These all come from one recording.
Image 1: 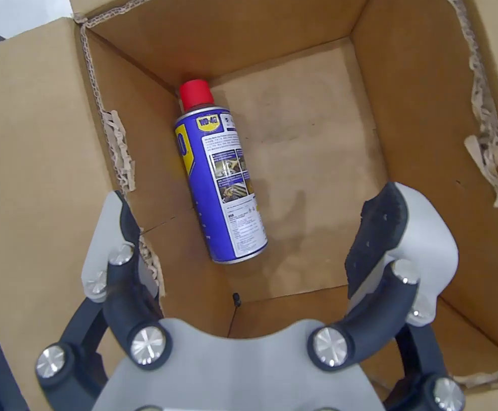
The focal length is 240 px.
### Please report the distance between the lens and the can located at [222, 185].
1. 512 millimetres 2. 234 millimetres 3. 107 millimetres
2

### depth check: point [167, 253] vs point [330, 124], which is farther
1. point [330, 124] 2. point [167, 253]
1

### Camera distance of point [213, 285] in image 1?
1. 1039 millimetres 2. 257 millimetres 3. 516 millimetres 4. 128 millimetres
2

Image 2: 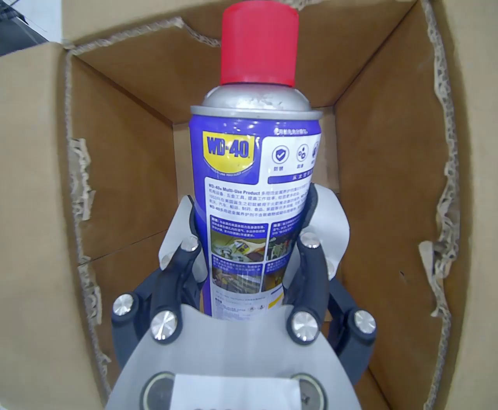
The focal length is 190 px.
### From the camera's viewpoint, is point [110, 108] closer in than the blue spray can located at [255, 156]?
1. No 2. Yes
1

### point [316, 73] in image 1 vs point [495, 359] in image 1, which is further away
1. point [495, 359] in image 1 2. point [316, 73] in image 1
2

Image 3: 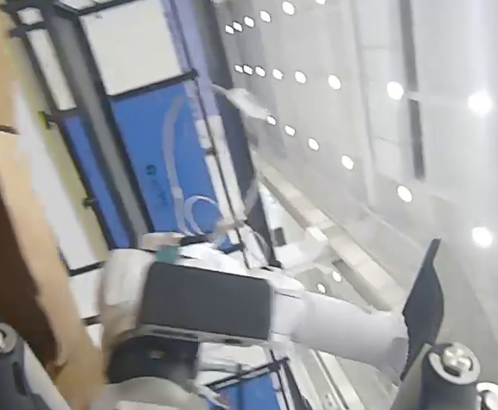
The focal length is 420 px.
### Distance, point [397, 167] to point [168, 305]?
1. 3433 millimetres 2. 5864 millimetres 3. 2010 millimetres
2

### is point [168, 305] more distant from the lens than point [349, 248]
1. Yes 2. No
2

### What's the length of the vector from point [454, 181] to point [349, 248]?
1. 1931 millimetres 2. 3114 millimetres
1

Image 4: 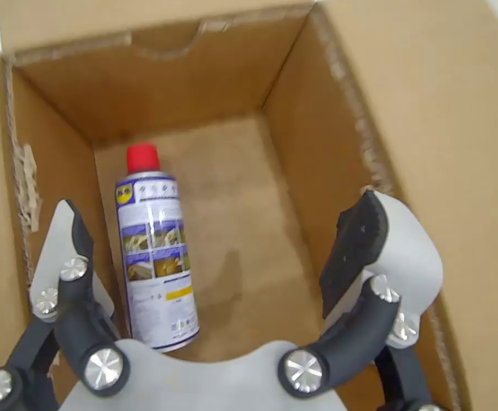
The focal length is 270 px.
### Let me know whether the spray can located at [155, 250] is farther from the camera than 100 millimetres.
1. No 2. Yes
2

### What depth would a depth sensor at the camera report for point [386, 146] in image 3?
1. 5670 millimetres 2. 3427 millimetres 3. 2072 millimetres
1

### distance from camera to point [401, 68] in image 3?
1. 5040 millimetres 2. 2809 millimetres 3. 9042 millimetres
1

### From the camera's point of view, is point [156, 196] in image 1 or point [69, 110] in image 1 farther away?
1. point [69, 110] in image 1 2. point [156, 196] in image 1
2

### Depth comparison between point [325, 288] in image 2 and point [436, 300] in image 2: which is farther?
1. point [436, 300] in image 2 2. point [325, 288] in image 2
1

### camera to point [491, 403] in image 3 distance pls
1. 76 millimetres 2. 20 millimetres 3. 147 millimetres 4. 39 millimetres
1

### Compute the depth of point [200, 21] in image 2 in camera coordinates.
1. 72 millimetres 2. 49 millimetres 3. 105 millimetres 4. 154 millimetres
3

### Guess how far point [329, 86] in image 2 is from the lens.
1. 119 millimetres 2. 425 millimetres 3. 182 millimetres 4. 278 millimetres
3

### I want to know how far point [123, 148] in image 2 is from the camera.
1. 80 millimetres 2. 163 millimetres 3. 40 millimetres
2

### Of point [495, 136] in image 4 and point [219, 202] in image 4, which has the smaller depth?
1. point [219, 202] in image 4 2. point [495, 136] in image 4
2

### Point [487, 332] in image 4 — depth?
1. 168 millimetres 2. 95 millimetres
1

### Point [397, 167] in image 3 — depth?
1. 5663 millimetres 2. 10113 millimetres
1

